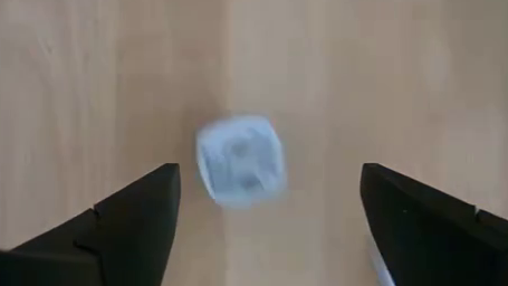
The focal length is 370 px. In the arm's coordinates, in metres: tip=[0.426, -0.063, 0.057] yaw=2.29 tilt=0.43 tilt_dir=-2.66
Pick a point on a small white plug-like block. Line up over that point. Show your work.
Small white plug-like block: at (241, 161)
Where the gripper would land: (265, 176)
Error right in the picture ≈ -0.007 m
Error up in the picture ≈ 0.005 m
Picture right, in the arm's axes = (cos(yaw), sin(yaw)) = (cos(2.29), sin(2.29)) = (-0.659, 0.752)
Picture up, in the arm's axes = (-sin(yaw), cos(yaw)) = (-0.752, -0.659)
Move = error right × picture right + error up × picture up = -0.007 × (-0.659, 0.752) + 0.005 × (-0.752, -0.659) = (0.001, -0.009) m
New position = tip + move = (0.426, -0.063) + (0.001, -0.009) = (0.427, -0.072) m
Distance to move = √(0.001² + (-0.009)²) = 0.009 m
Lined up before moving (within 0.02 m)? 0.009 < 0.02, so yes
